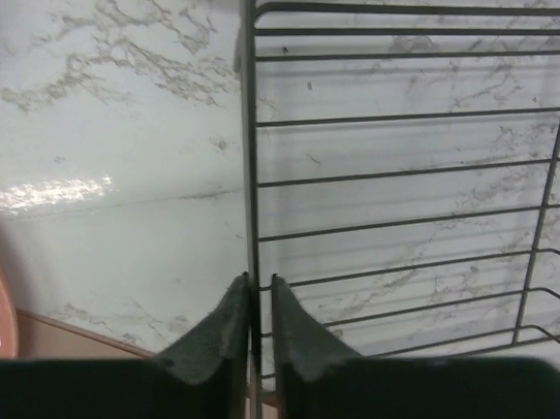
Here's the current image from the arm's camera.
Question: depth from camera for the rack located at (519, 336)
Tell me briefly.
Answer: The rack located at (519, 336) has a depth from the camera of 32.8 cm.

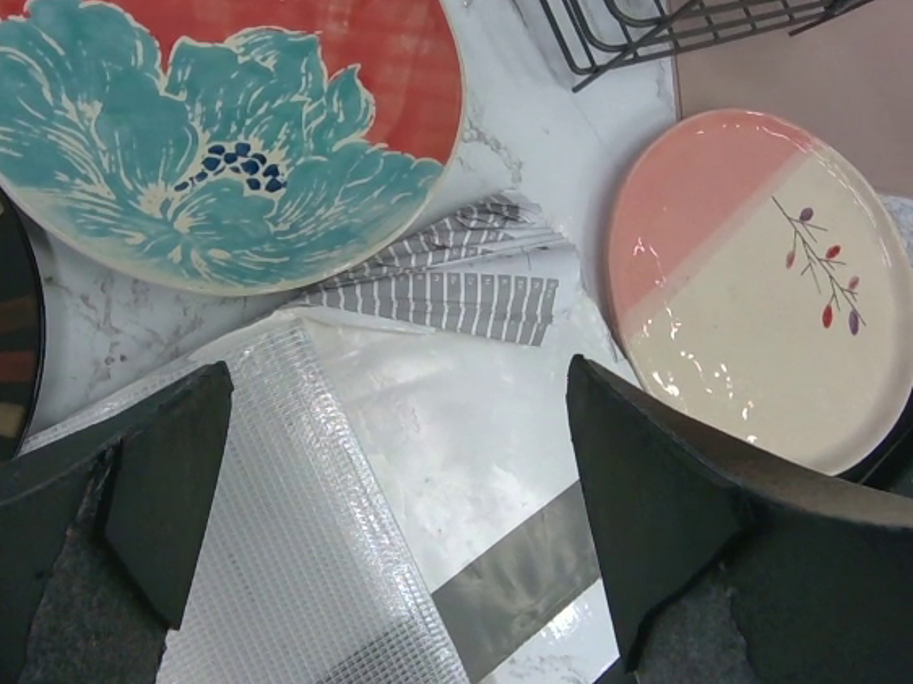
Question: depth from camera for the plate located at (215, 91)
Tell me briefly.
Answer: The plate located at (215, 91) has a depth from the camera of 29.1 cm.

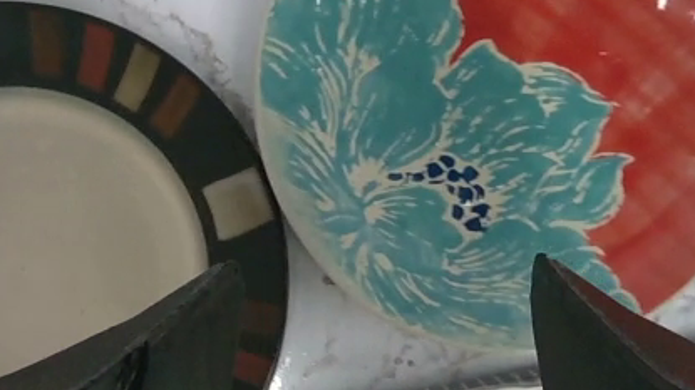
Question: depth from camera for the teal flower
Tell me briefly.
Answer: The teal flower has a depth from the camera of 28.1 cm.

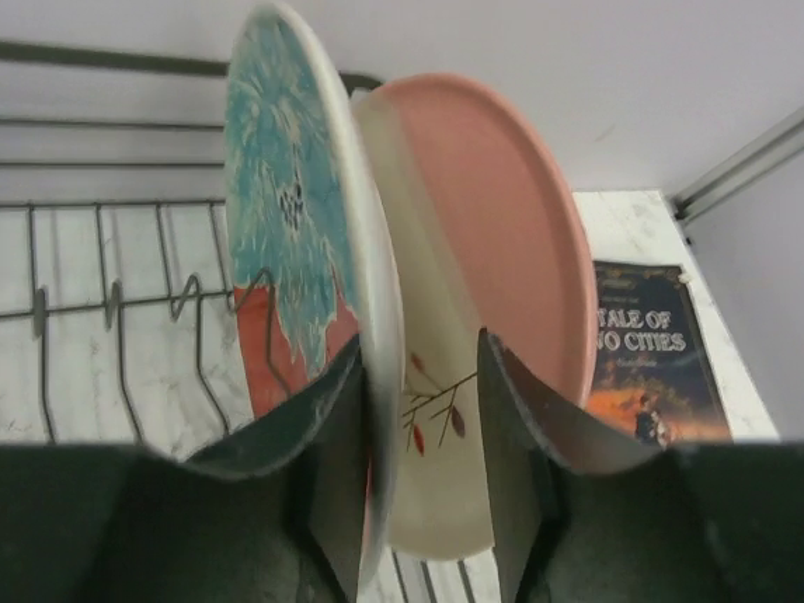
Question: depth from camera for the white plate located at (282, 150)
Tell me briefly.
Answer: The white plate located at (282, 150) has a depth from the camera of 18.8 cm.

